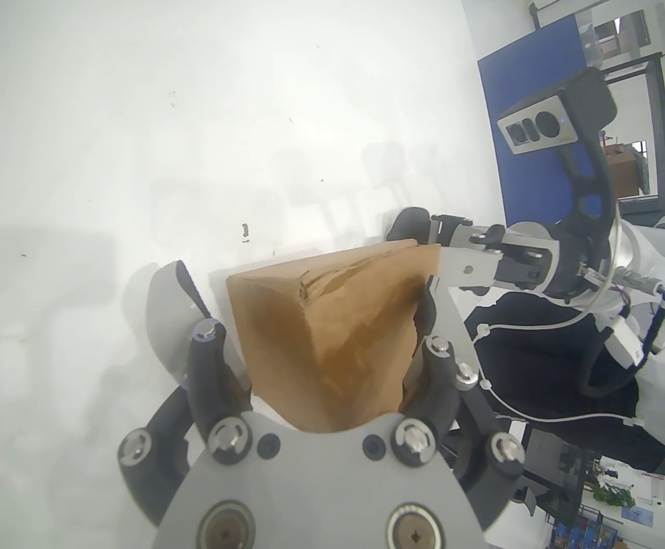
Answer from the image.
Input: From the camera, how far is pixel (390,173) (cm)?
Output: 25 cm.
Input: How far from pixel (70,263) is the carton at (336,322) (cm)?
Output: 12 cm.
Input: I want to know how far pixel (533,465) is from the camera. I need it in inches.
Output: 50 in.
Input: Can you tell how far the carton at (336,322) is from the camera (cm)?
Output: 9 cm.
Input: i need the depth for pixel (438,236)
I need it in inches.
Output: 9 in.
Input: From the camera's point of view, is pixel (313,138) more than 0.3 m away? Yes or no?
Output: No.
